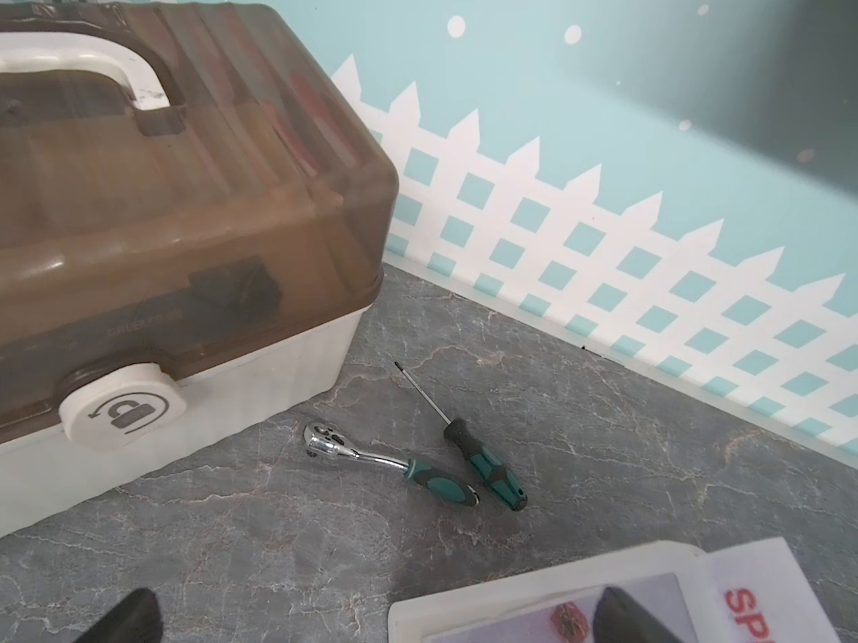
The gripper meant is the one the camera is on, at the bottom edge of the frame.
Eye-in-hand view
the SPECIAL MENU sheet at pixel [754, 582] left-right offset from the jaws: right by 12.8 centimetres
end effector approach distance the SPECIAL MENU sheet at pixel [754, 582]: 4.1 centimetres
